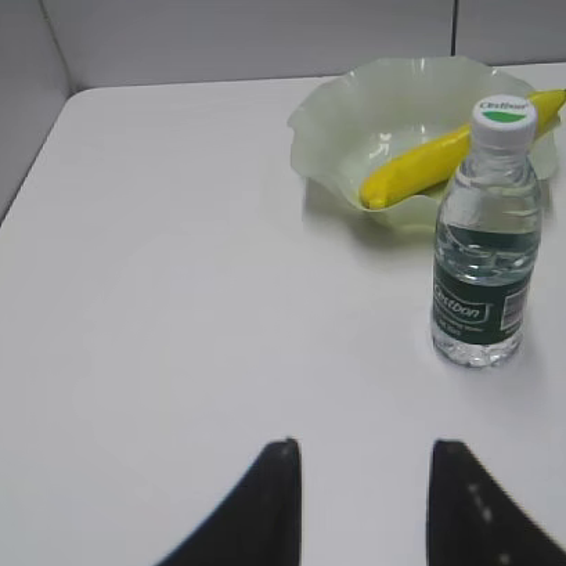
Input: Before the grasp: does the bottle fit within a 1.2 inches grip aperture? Yes or no?
Output: no
Input: Distance of the bottle from the lens?
Output: about 14 inches
Input: Range to the banana?
Output: about 21 inches
